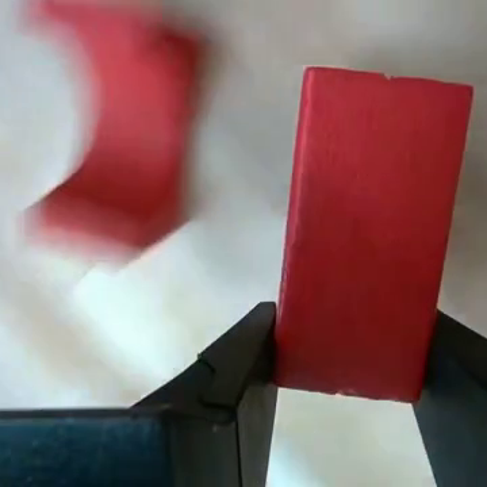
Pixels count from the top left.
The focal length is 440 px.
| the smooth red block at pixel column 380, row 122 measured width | 3.0 cm |
